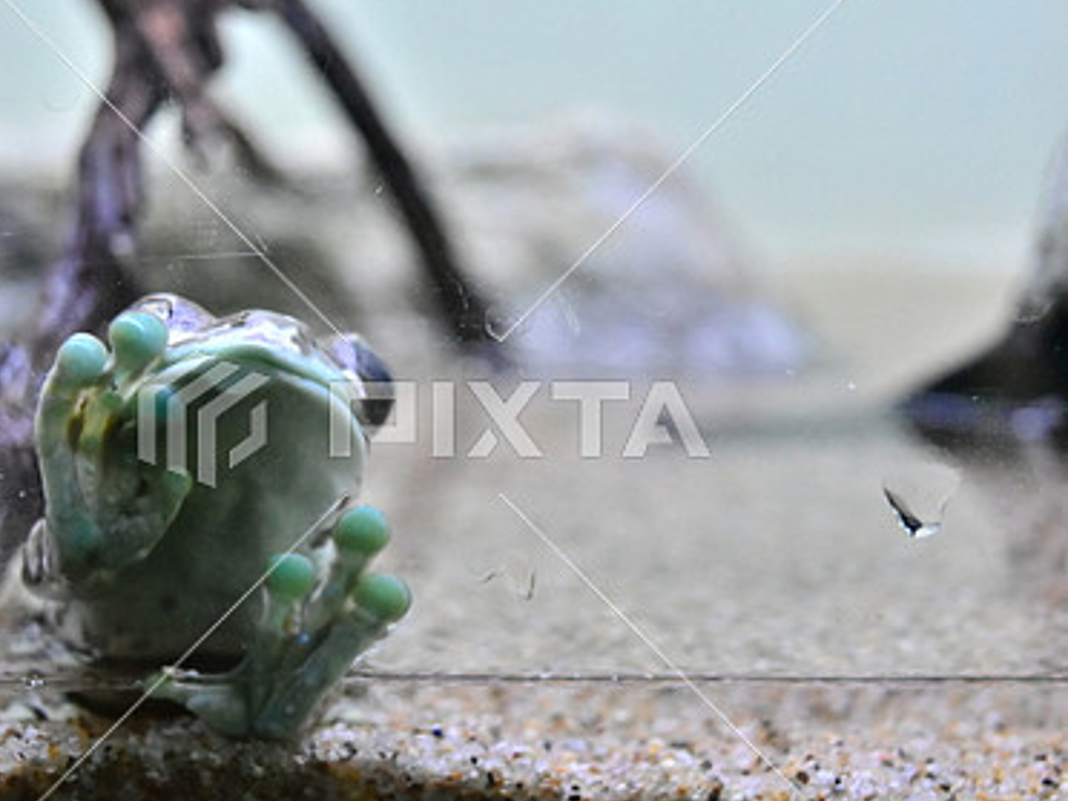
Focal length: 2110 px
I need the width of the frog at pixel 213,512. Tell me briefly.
The frog at pixel 213,512: about 1.5 inches.

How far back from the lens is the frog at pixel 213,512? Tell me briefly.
I'd say 9.1 inches.

